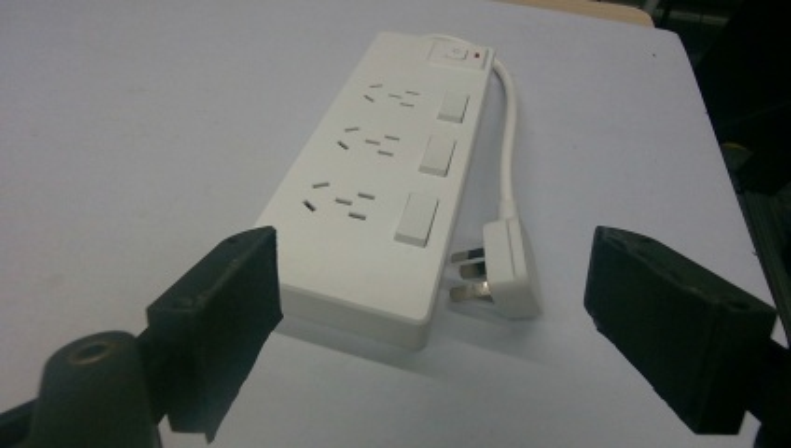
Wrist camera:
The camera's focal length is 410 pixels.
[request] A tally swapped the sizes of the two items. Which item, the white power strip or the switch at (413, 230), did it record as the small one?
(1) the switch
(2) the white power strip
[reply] 2
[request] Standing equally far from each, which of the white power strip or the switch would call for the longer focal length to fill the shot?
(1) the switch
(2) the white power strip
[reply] 1
